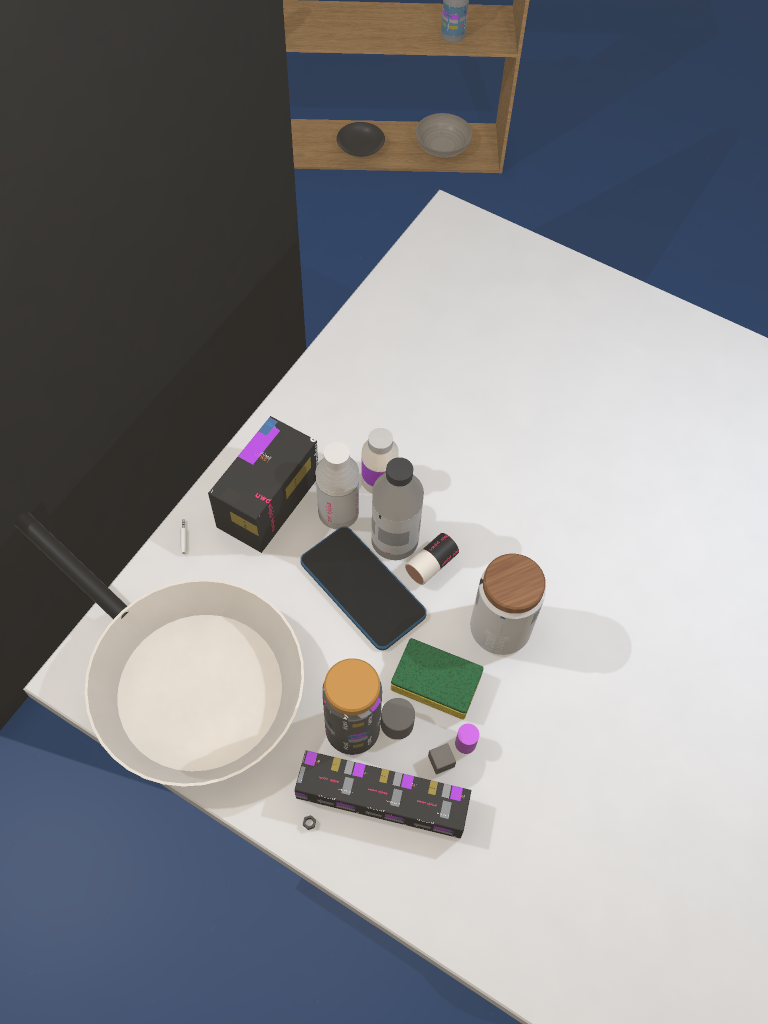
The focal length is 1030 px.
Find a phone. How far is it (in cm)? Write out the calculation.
Position in the image: (363, 588)
Edges: (322, 541), (405, 633)
Span in pixels = √((405 − 322)² + (633 − 541)²) = 124 px
Real span ≈ 15.6 cm
Depth = focal length × real span / span in pixels = 1030 × 15.6 / 124 = 129.6 cm
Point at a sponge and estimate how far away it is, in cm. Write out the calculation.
Position in the image: (436, 678)
Edges: (399, 663), (474, 693)
Span in pixels = √((474 − 399)² + (693 − 663)²) = 81 px
Real span ≈ 9.1 cm
Depth = focal length × real span / span in pixels = 1030 × 9.1 / 81 = 115.7 cm
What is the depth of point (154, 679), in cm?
117.4
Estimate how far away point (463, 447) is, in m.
1.34
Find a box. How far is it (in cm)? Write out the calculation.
Position in the image: (264, 484)
Edges: (227, 532), (302, 433)
Span in pixels = √((302 − 227)² + (532 − 433)²) = 124 px
Real span ≈ 15.1 cm
Depth = focal length × real span / span in pixels = 1030 × 15.1 / 124 = 125.4 cm
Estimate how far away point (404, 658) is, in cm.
116.8
